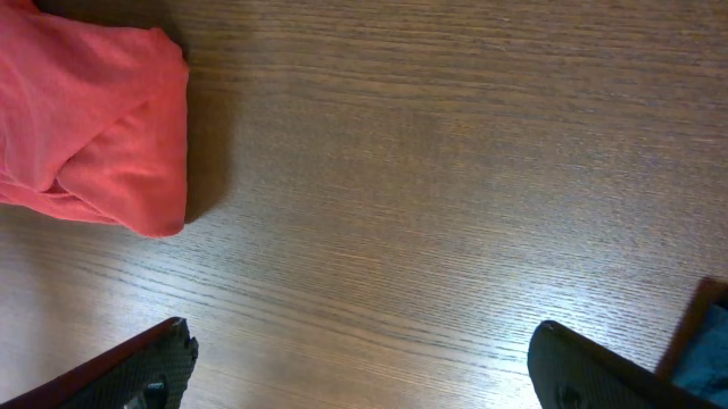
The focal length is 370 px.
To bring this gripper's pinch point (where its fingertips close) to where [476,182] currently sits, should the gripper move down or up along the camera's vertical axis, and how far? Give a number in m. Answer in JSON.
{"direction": "up", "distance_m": 0.047}

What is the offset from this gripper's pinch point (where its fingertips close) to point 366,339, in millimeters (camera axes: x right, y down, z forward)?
(5, 64, 175)

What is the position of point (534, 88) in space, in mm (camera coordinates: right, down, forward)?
(91, -61, 193)

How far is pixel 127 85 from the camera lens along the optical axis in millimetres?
198

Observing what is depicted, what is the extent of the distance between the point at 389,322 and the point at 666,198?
0.179m

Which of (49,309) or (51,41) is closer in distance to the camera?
(51,41)

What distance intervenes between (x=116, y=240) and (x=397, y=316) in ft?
0.758

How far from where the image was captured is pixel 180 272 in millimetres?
291

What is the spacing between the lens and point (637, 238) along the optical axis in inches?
8.06

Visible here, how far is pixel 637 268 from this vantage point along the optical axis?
21.0cm

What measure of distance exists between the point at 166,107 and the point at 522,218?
21.7 cm

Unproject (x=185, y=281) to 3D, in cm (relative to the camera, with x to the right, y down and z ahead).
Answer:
(-13.9, 6.2, 29.3)

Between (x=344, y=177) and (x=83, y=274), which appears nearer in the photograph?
(x=344, y=177)

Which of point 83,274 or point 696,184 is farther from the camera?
point 83,274

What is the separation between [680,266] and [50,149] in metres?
0.361

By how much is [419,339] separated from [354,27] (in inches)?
8.09

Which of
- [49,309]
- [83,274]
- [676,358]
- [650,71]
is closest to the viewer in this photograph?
[650,71]

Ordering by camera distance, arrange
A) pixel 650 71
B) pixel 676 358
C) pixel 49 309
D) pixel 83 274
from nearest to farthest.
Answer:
pixel 650 71 → pixel 676 358 → pixel 83 274 → pixel 49 309

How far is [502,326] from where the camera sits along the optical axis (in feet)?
0.792

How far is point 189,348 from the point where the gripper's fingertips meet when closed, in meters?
0.044

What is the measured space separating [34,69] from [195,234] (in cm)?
13.4

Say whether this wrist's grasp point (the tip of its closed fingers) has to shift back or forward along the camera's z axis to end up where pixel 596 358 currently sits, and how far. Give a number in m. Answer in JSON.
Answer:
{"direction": "back", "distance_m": 0.024}

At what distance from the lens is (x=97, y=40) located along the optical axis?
0.638 feet

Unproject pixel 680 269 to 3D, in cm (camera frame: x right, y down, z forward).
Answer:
(17.9, 3.7, 20.5)

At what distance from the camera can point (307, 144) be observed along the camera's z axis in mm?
232

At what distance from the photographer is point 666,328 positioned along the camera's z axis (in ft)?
0.713

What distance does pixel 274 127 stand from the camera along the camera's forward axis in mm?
233
